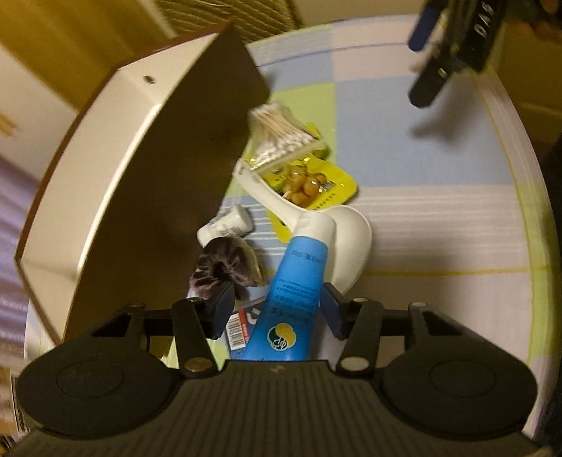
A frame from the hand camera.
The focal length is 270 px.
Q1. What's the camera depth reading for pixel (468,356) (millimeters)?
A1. 54 millimetres

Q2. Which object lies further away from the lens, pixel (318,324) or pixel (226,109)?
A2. pixel (226,109)

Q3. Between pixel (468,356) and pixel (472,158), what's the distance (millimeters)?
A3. 207 millimetres

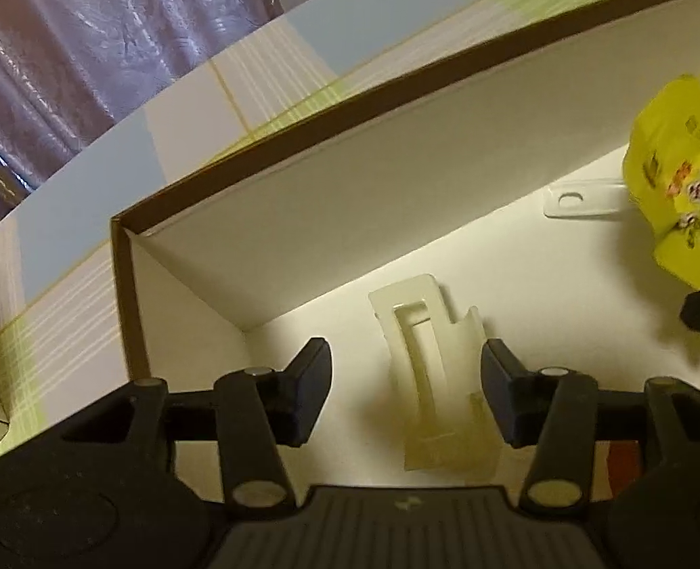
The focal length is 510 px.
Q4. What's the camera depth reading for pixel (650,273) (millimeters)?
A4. 226 millimetres

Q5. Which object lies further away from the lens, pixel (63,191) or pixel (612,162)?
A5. pixel (63,191)

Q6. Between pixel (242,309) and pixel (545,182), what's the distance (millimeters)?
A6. 175 millimetres

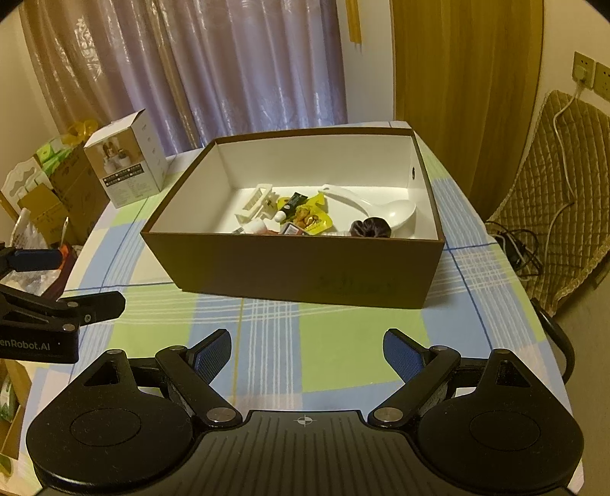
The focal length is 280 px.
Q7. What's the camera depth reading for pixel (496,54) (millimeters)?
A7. 483 millimetres

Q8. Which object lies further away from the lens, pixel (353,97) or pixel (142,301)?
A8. pixel (353,97)

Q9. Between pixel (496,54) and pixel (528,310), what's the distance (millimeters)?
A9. 704 millimetres

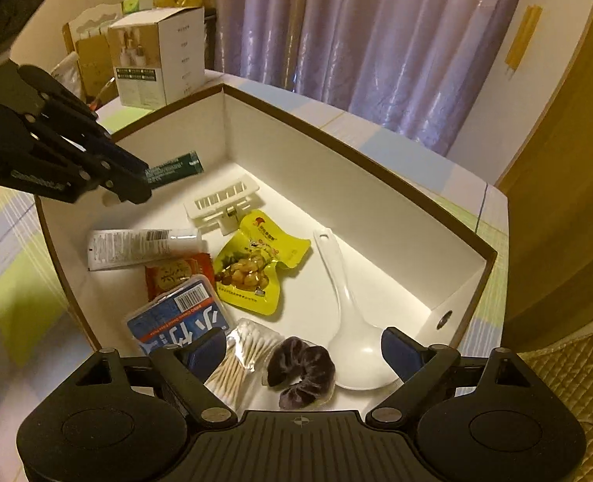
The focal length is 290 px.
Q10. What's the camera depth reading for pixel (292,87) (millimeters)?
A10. 1391 millimetres

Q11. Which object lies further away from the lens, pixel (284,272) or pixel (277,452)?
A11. pixel (284,272)

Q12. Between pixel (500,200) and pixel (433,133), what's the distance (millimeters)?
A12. 966 millimetres

